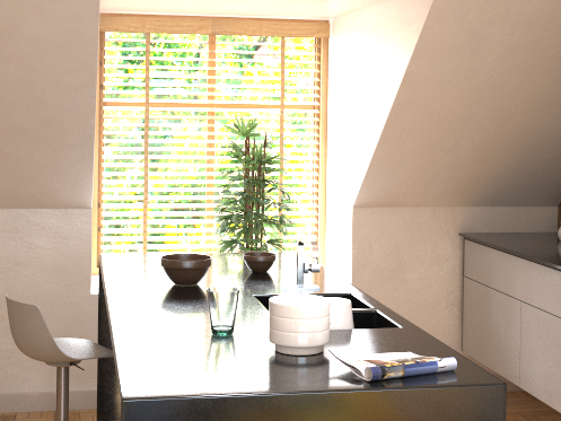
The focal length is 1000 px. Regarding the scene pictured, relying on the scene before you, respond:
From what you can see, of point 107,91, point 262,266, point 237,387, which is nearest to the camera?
point 237,387

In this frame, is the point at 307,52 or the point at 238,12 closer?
the point at 238,12

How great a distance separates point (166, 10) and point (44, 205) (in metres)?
1.33

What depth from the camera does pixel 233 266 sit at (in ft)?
14.9

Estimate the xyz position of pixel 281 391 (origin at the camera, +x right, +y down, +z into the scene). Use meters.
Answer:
(0.00, 0.45, 2.57)

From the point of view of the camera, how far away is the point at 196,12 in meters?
5.82

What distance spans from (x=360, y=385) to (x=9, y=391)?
3.27 m

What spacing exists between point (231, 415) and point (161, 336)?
26.1 inches

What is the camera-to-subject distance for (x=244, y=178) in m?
5.64

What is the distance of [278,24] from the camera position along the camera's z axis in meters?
6.03

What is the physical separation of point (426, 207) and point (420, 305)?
0.57 meters

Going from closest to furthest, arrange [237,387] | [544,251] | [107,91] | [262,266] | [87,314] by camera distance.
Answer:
[237,387] < [262,266] < [544,251] < [87,314] < [107,91]

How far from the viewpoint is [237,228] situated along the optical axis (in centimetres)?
563

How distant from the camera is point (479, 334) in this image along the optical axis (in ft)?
18.5

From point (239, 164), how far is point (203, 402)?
3.70m

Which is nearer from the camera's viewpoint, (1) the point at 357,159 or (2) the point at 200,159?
(1) the point at 357,159

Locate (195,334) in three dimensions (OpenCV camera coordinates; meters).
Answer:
(-0.27, 0.39, 3.18)

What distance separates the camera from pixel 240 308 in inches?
142

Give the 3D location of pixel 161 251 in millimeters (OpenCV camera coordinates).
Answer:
(-728, 246, 6186)

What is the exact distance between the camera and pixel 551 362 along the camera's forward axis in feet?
15.7

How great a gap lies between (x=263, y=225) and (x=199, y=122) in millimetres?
773

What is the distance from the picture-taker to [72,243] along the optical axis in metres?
5.41

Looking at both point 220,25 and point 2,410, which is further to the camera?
point 220,25
